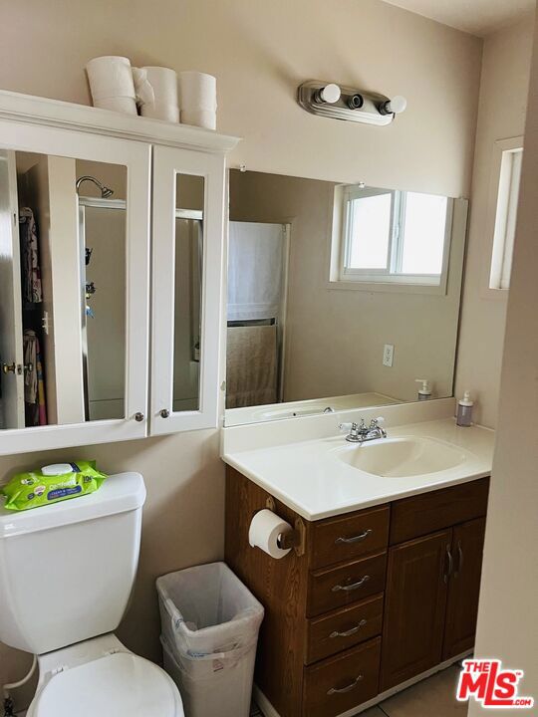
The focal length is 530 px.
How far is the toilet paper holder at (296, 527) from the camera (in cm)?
154.1
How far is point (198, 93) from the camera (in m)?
1.567
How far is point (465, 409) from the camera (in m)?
2.385
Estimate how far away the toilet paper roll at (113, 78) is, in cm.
145.9
